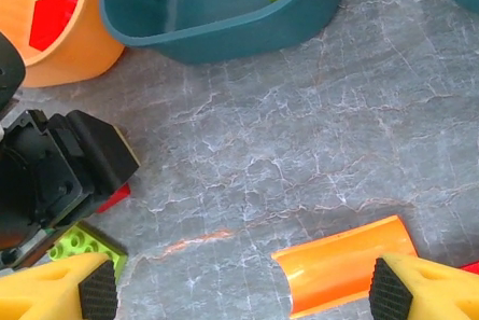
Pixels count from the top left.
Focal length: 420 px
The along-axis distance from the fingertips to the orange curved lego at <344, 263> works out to 8.7 centimetres.
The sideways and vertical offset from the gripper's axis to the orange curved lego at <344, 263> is 5.1 centimetres right and 8.6 centimetres down.
